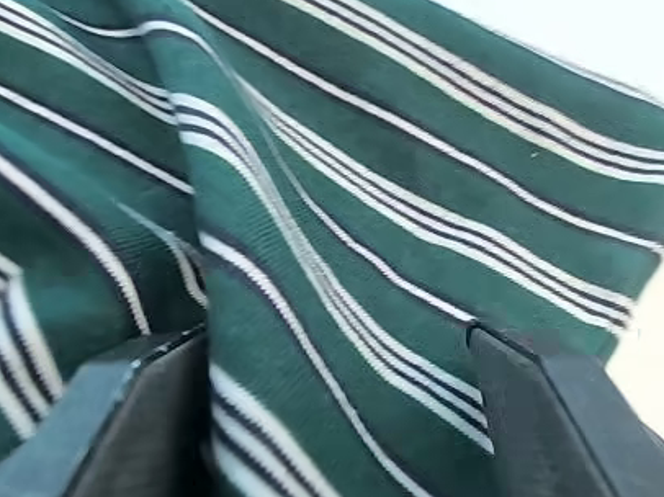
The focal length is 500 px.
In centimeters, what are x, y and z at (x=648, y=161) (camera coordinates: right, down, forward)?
(8.3, -2.2, 13.6)

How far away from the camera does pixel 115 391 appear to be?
6.3 cm

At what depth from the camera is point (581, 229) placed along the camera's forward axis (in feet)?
0.407

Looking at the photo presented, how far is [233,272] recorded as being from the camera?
8.4cm

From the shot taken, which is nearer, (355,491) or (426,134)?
(355,491)

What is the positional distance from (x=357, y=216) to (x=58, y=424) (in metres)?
0.074

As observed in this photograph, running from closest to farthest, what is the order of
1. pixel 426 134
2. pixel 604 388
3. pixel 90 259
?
pixel 604 388
pixel 90 259
pixel 426 134

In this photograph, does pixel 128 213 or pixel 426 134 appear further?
pixel 426 134

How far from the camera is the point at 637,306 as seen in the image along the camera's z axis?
12.6 centimetres

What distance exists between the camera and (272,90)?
0.133 metres

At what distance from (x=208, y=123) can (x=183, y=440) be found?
64 millimetres

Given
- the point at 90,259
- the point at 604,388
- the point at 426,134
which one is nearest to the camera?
the point at 604,388

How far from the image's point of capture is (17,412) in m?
0.075

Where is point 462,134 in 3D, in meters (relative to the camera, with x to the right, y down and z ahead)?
(0.034, -0.029, 0.135)

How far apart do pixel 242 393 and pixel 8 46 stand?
10.0 cm

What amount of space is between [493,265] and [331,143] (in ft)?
0.159

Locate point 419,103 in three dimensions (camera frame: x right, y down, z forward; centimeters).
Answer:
(2.3, -3.7, 13.9)

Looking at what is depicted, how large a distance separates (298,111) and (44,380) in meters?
0.084

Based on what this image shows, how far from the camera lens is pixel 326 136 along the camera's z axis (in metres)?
0.127

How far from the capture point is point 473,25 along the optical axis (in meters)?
0.156

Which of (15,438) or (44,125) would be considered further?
(44,125)

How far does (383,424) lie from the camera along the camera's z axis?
88 mm

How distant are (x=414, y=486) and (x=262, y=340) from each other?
3.7 centimetres
